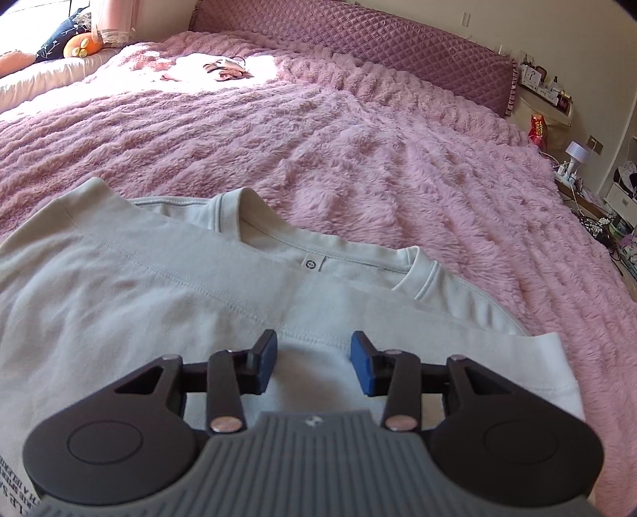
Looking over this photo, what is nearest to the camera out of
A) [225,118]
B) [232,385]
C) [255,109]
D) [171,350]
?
[232,385]

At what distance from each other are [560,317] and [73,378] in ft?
1.385

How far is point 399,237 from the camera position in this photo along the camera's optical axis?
0.273 m

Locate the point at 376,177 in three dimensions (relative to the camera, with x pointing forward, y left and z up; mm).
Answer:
(396, -86, 125)

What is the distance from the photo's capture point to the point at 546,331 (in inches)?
8.60

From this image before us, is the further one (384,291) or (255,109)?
(255,109)

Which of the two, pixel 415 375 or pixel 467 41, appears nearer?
pixel 415 375

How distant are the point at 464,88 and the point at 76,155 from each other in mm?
1733

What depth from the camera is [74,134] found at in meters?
0.362

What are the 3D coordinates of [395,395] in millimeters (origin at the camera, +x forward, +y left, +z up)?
(71, -21, -33)

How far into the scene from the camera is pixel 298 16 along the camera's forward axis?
1.286m

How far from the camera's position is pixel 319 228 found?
266mm

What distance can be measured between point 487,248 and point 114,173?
1.424 feet

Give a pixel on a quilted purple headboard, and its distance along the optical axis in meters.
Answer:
[358, 35], 1.280 meters

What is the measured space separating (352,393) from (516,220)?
18.03 inches

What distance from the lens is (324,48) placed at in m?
1.317

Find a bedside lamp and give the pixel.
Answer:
(575, 153)

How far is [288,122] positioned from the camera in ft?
1.755

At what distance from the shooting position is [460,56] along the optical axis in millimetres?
1195
